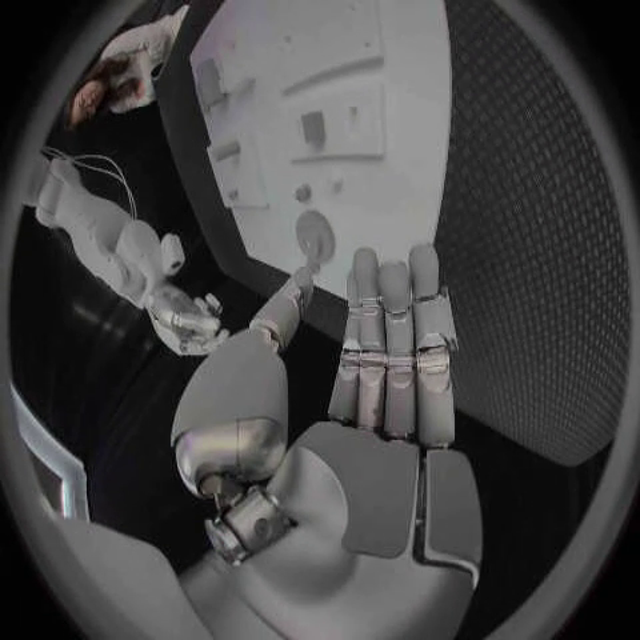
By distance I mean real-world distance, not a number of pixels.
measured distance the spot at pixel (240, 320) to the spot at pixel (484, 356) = 104 cm
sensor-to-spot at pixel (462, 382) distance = 21 cm
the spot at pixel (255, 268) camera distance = 44 cm
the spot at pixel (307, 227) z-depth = 22 cm
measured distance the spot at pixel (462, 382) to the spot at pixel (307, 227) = 28 cm
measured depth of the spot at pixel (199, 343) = 28 cm
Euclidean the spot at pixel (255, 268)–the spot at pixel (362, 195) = 34 cm
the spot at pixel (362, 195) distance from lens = 16 cm
